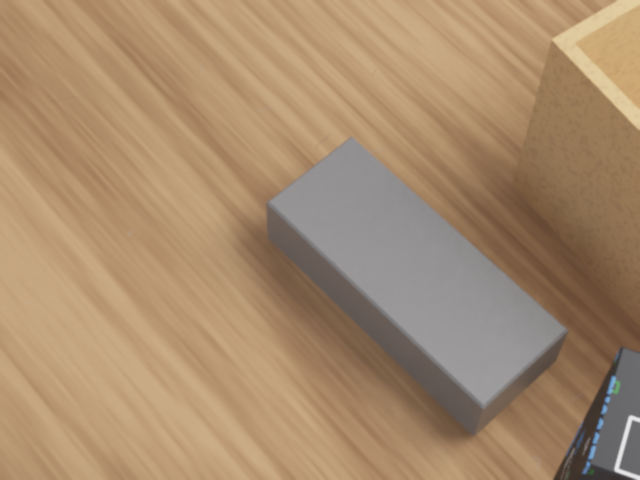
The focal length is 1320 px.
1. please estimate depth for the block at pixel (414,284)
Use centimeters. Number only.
60.8
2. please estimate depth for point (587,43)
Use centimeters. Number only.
58.1
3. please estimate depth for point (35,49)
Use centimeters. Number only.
71.5
